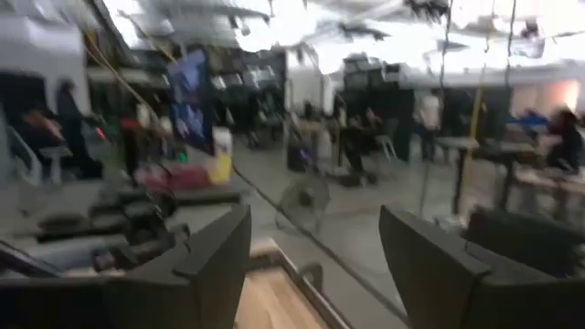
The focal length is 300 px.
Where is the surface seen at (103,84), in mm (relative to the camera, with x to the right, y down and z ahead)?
(-2421, -1067, 3820)

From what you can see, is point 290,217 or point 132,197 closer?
point 132,197

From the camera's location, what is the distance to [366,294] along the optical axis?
2105 millimetres

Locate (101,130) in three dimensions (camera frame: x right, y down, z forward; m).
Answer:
(-2.285, -0.439, 3.556)

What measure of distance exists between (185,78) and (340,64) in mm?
4178

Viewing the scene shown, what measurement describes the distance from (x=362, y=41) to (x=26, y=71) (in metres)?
4.663

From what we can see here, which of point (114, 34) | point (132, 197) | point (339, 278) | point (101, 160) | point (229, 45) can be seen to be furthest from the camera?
point (229, 45)

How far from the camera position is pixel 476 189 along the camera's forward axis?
11.753ft

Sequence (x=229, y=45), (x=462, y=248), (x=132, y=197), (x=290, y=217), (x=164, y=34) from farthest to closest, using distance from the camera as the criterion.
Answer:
(x=229, y=45), (x=164, y=34), (x=290, y=217), (x=132, y=197), (x=462, y=248)

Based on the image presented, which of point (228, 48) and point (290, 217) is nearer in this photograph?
point (290, 217)

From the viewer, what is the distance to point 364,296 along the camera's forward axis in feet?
6.832

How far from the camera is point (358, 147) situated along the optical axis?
185.23 inches

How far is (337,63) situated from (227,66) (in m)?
1.917

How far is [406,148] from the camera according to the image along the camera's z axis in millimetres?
5090

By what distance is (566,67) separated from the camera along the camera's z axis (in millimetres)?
3952

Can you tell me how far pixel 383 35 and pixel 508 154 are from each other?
2750 millimetres

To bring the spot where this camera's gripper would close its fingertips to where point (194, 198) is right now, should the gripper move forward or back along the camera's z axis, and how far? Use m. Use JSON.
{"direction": "forward", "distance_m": 0.964}

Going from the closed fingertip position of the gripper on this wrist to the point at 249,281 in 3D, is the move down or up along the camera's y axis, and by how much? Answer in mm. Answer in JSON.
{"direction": "down", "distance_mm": 301}

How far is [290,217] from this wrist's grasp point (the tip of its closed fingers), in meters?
3.043

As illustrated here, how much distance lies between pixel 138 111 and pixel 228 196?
10.741ft

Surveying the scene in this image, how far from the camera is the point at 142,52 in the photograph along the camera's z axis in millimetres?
4257

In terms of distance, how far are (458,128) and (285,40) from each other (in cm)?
311.8

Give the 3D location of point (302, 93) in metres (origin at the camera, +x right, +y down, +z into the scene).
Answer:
(0.220, -1.301, 5.293)

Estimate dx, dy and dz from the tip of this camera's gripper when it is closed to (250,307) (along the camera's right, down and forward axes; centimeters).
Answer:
(-10.5, 32.4, 60.7)

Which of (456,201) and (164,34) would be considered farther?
(164,34)

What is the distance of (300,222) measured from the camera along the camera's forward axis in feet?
10.511

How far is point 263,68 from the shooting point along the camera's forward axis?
5.229 metres
